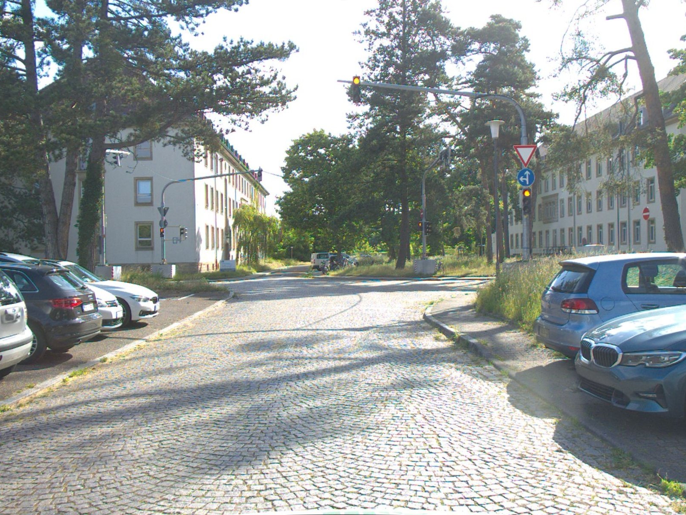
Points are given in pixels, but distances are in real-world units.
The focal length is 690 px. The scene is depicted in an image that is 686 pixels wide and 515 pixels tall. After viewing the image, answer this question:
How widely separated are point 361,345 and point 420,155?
36.4 metres

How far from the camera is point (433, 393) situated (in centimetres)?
782

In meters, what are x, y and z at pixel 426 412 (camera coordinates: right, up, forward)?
(0.83, -1.47, 6.93)

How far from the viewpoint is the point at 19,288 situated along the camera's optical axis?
29.5ft

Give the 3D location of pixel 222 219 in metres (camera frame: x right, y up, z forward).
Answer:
(-12.34, 3.68, 70.97)

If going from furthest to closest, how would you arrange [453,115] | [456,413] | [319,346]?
[453,115] → [319,346] → [456,413]

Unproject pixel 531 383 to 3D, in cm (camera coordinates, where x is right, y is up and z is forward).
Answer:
(230, -147, 846)

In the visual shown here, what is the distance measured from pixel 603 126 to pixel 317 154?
41515mm

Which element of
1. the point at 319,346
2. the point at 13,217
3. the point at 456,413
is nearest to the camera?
the point at 456,413

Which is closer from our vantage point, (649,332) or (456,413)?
(649,332)

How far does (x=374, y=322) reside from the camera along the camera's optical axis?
1615 centimetres

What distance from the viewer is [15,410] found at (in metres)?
7.70

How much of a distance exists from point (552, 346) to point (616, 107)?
21511mm

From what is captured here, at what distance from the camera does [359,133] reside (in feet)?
176

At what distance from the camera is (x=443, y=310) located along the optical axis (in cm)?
1852

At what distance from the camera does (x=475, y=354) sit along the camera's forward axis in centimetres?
1114

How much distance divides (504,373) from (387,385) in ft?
6.81

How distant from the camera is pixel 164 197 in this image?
56.4m

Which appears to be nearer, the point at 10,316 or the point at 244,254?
the point at 10,316

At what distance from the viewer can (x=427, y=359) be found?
1037 centimetres

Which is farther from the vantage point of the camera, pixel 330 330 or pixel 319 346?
pixel 330 330

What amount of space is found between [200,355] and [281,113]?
75.4 feet

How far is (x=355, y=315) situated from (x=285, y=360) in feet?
25.3
